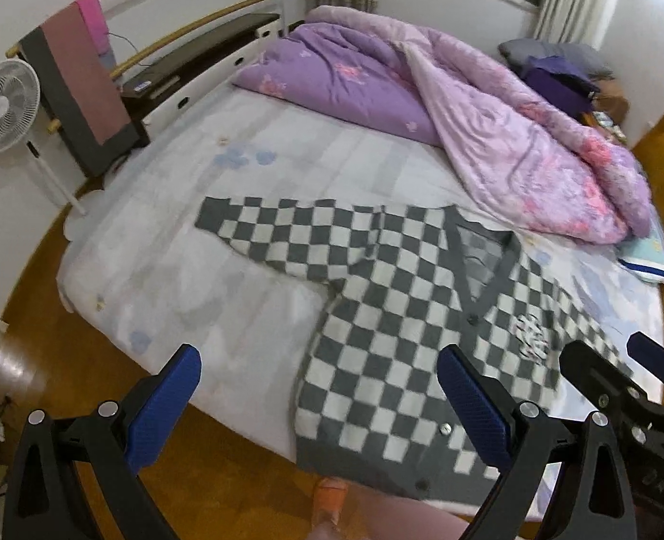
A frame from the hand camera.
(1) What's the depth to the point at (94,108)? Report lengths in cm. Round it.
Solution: 88 centimetres
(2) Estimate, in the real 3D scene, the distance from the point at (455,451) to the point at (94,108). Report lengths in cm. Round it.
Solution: 181 centimetres
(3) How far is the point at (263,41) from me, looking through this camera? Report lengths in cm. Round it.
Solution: 173 centimetres
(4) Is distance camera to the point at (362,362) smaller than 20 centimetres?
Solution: no
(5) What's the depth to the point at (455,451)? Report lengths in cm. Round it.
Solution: 48 centimetres
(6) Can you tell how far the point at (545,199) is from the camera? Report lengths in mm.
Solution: 673 millimetres
